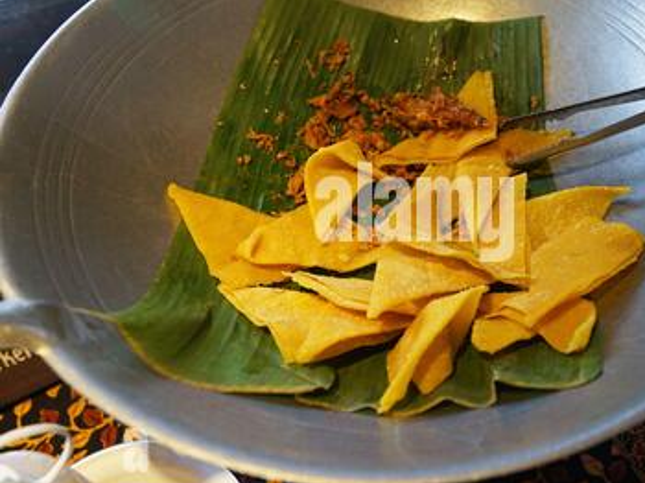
Operator: For a two-finger grasp, how wide is the green banana leaf in cm? Number only.
Robot: 27.1
